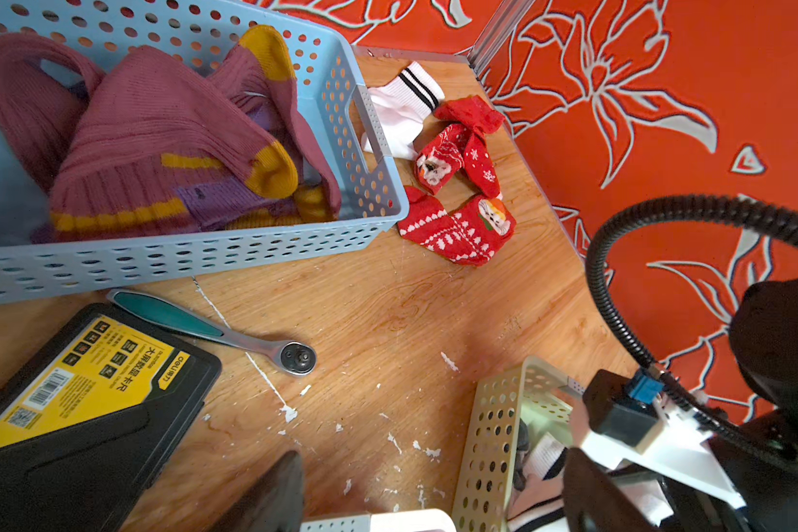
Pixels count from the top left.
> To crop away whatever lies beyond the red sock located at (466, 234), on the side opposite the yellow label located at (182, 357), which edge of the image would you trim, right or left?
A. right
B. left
A. right
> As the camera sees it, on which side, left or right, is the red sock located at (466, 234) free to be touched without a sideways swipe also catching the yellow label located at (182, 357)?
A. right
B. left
A. right
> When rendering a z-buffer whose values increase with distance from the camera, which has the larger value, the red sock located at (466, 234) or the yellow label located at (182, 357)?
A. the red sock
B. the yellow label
A. the red sock
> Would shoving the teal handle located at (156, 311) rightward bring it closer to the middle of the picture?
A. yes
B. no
A. yes
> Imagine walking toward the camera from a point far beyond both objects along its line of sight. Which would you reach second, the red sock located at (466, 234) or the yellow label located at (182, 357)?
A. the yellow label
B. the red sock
A. the yellow label
